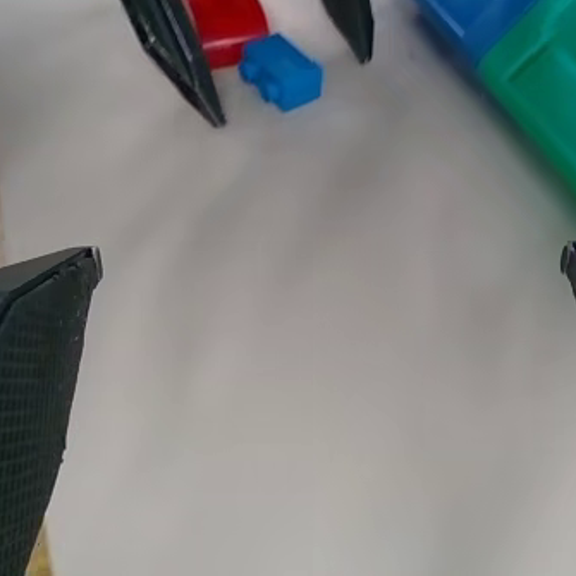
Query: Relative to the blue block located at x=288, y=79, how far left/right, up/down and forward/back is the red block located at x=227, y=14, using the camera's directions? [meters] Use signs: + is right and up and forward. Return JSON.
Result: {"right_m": -0.027, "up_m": 0.034, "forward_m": 0.025}
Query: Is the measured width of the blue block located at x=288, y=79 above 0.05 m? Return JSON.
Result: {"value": false}
